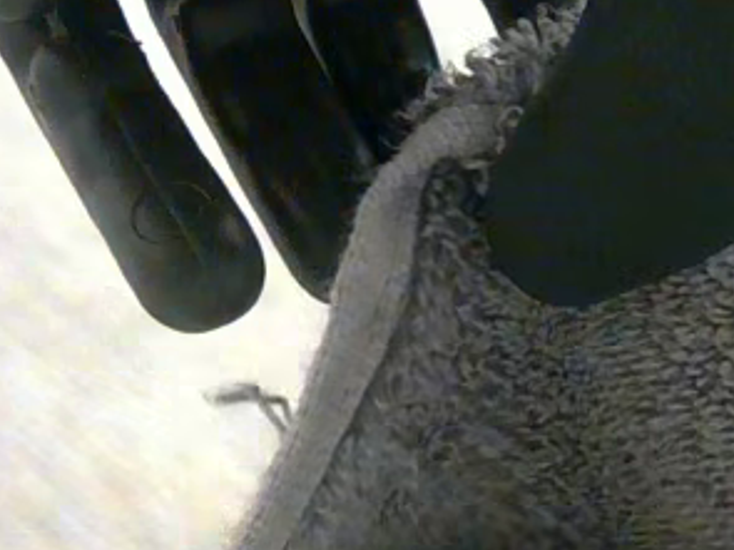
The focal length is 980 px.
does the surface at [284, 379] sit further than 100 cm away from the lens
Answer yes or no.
no
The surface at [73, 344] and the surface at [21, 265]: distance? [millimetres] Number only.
55
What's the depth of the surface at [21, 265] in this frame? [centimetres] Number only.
54.8
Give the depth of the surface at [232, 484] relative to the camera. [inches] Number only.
20.1
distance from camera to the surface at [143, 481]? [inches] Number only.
20.0
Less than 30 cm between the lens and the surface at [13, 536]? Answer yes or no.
no
